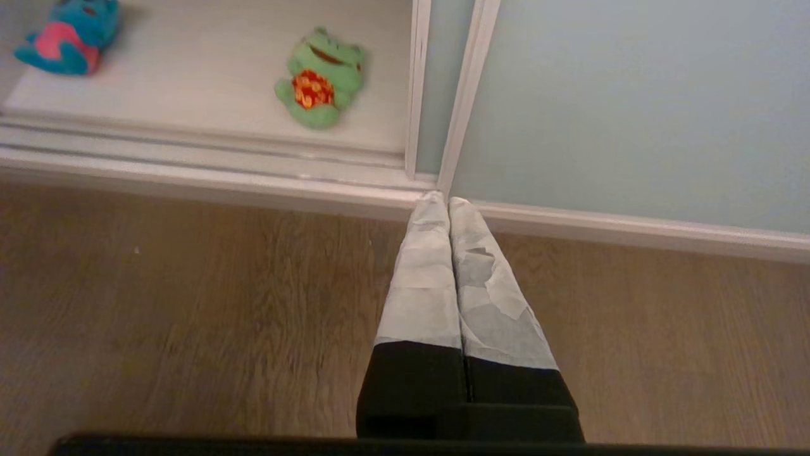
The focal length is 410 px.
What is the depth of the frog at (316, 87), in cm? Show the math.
Physical size: about 16.2 cm
Opposite edges: (298, 121), (343, 41)
Size in pixels = sqrt((343 - 298)^2 + (121 - 41)^2) = 92 px
Depth = focal length * physical size / size in pixels = 410 * 16.2 / 92 = 72.2 cm
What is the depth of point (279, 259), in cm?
71.2
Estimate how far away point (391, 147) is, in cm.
71.8
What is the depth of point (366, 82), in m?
0.765
